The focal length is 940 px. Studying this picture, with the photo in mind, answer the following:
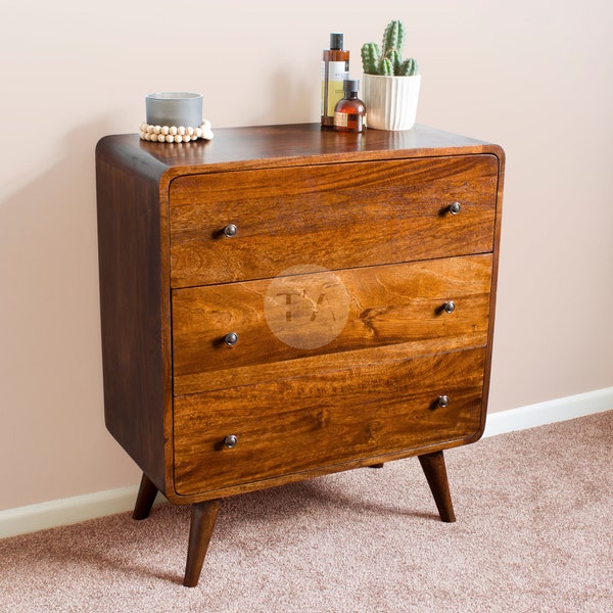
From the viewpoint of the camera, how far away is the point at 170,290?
162cm

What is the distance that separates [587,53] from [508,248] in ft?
1.76

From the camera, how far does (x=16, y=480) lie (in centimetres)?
198

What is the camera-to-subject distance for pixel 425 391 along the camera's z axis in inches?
76.7

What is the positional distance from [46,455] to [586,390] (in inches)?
60.9

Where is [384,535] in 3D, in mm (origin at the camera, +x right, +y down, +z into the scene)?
(169, 497, 2041)

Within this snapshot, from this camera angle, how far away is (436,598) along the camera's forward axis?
183 centimetres

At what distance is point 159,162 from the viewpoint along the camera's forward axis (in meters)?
1.59

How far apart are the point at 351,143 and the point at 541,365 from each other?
1.10 meters

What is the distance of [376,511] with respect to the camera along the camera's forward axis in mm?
2139

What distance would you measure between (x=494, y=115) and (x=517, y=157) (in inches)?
5.2

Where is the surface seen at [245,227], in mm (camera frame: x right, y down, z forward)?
(-107, -139, 1651)

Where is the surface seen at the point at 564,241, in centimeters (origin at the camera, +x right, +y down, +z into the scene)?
(70, -17, 254)

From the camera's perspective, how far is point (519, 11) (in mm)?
2291

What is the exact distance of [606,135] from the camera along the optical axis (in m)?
2.52

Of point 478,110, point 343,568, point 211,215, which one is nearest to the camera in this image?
point 211,215

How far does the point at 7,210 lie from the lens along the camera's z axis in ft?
6.02

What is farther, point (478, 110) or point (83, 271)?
point (478, 110)

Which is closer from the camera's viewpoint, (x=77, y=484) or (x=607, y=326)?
(x=77, y=484)

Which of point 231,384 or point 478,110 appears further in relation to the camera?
point 478,110

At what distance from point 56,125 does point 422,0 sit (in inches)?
34.7

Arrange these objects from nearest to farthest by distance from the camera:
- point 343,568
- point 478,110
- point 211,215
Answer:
1. point 211,215
2. point 343,568
3. point 478,110

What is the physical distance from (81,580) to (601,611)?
3.32ft
